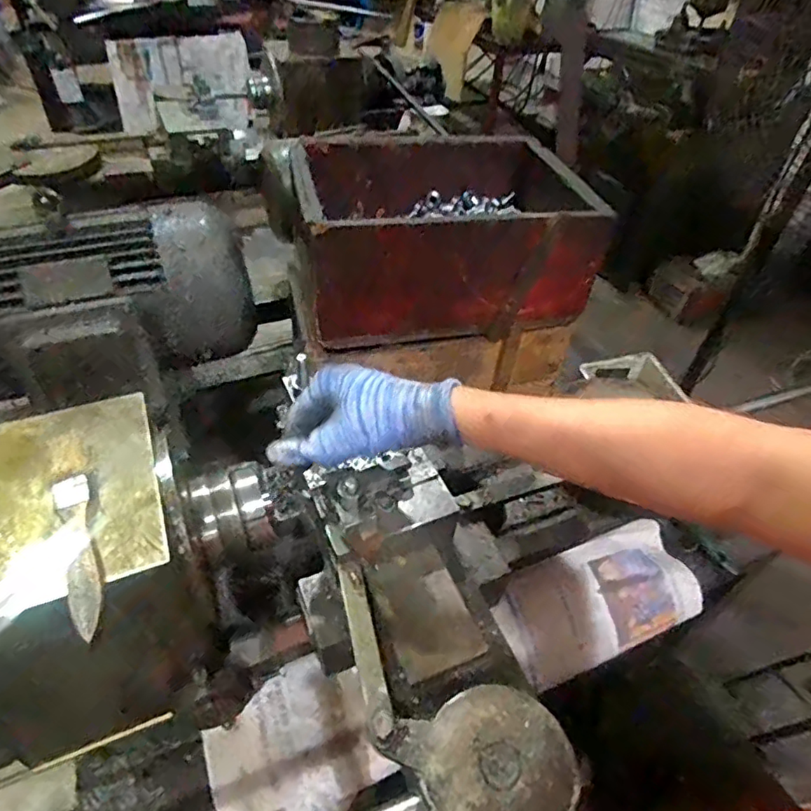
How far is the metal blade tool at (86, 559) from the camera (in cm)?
32.4
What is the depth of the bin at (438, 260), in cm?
73.1
